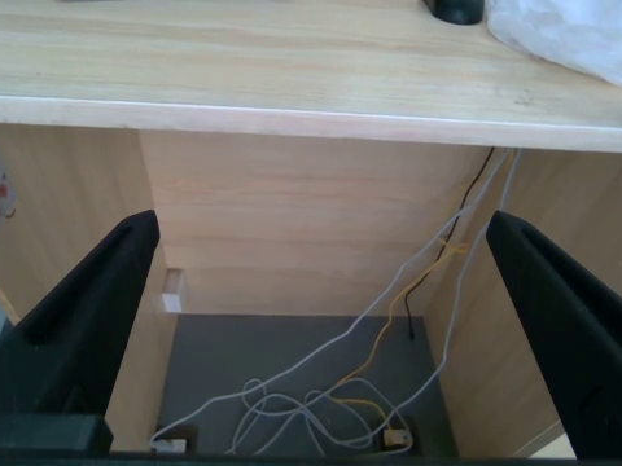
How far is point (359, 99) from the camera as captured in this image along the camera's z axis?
0.904ft

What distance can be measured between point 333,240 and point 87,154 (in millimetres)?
597

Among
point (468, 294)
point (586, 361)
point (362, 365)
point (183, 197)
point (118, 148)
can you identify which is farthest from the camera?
point (362, 365)

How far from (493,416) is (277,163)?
0.697 meters

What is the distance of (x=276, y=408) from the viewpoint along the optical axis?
1062mm

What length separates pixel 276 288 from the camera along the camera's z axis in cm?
114.6

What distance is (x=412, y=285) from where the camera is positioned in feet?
3.818

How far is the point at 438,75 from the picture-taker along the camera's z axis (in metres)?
0.318

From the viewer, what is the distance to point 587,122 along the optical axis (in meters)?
0.288

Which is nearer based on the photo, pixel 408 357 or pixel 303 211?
pixel 303 211

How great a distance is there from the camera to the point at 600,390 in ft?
0.280

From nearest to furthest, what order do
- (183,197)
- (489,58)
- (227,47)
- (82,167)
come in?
(227,47) < (489,58) < (82,167) < (183,197)

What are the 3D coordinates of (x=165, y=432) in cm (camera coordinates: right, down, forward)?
(-34.8, 47.9, 99.2)

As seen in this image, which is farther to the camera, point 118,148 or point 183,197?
point 183,197

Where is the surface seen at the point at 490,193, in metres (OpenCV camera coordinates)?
(0.374, -0.081, 0.901)

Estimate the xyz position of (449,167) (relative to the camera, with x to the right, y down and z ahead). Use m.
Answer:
(0.289, -0.136, 0.903)

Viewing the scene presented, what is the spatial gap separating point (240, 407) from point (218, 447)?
4.07 inches

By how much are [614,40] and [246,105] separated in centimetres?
25.0

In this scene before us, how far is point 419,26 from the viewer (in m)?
0.393

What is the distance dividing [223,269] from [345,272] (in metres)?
0.316

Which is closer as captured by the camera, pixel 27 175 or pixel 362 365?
pixel 27 175

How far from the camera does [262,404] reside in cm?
106.2

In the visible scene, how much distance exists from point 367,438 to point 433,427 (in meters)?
0.175
